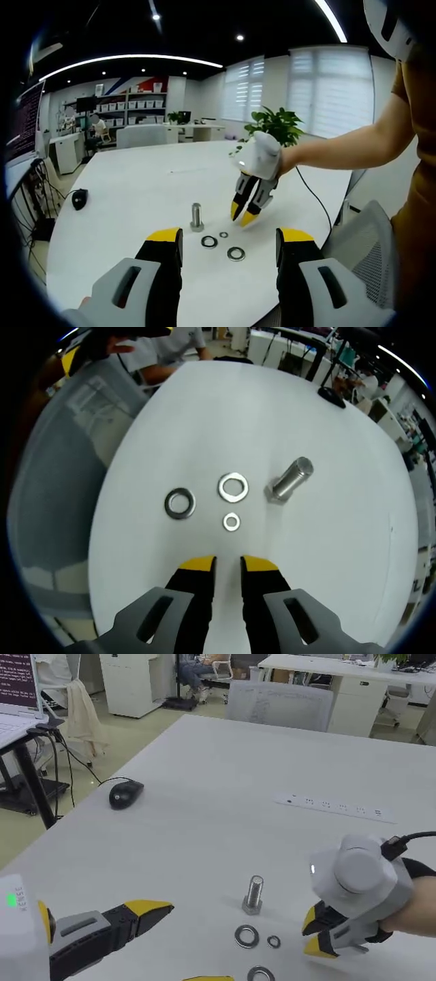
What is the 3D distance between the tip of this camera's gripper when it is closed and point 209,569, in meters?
0.04

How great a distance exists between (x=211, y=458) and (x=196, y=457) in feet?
0.06

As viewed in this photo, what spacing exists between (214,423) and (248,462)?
0.08 metres

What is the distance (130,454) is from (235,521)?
0.17m

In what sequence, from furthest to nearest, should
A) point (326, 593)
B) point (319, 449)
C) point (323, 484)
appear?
point (319, 449), point (323, 484), point (326, 593)

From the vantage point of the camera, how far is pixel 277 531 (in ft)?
0.48

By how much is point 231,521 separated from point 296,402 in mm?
283

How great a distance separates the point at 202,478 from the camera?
165mm

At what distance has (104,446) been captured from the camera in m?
0.20

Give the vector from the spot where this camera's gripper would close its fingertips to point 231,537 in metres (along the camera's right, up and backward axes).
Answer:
(0.004, 0.016, -0.018)

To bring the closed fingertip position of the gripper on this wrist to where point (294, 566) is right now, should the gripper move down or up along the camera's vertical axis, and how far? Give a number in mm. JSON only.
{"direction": "down", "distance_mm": 21}

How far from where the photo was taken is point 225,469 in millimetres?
170

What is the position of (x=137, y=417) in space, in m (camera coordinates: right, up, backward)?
(-0.158, 0.138, -0.204)

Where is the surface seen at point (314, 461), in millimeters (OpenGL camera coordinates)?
(136, 47, -182)

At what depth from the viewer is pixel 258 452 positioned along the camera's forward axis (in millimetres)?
181

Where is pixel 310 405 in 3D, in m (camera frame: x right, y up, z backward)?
(0.202, 0.204, -0.242)

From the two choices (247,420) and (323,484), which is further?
(247,420)

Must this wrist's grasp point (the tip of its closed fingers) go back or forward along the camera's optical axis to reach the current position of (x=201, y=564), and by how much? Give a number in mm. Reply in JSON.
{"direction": "back", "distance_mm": 35}

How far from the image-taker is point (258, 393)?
0.24 meters

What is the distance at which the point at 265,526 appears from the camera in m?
0.15

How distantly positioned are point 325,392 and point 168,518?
481 millimetres

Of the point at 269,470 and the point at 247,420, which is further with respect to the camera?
the point at 247,420

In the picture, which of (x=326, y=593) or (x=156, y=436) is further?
(x=156, y=436)

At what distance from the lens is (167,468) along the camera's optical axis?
16.8 cm

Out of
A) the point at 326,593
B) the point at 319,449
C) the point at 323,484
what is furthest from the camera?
the point at 319,449

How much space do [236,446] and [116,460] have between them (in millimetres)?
182

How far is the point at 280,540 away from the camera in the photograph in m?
0.14
